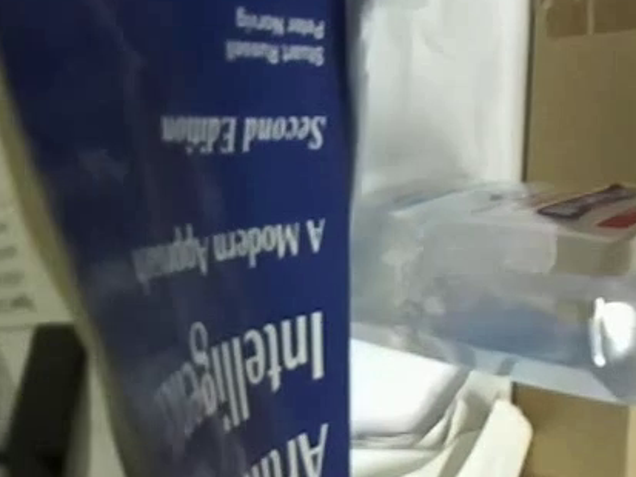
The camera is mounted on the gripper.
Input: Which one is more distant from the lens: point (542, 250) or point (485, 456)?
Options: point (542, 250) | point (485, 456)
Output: point (485, 456)
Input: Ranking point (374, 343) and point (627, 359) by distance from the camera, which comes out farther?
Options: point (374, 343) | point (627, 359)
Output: point (374, 343)
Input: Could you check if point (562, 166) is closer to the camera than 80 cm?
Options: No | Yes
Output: Yes
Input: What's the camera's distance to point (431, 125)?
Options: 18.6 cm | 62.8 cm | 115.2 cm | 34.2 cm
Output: 34.2 cm
